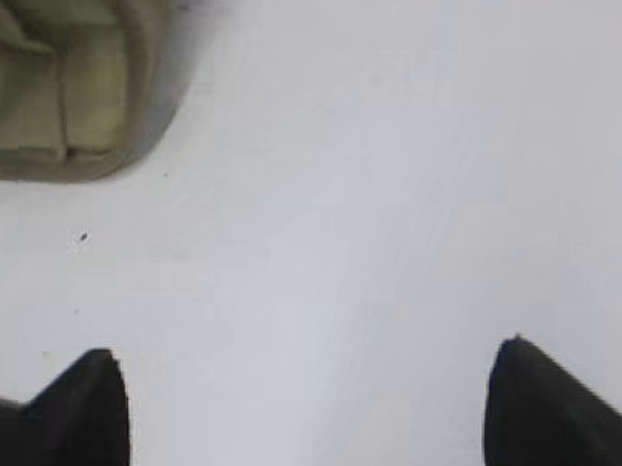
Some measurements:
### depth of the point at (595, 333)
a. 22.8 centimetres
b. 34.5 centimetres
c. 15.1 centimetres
b. 34.5 centimetres

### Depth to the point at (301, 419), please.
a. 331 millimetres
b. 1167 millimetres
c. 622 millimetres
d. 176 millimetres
a. 331 millimetres

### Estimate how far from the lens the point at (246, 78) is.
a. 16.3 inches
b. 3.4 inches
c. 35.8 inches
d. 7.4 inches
a. 16.3 inches

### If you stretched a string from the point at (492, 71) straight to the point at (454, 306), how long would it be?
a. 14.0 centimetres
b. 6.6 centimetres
a. 14.0 centimetres

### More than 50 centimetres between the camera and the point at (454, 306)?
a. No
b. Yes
a. No

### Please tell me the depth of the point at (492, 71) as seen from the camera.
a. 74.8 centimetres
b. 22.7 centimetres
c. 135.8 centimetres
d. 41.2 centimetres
d. 41.2 centimetres

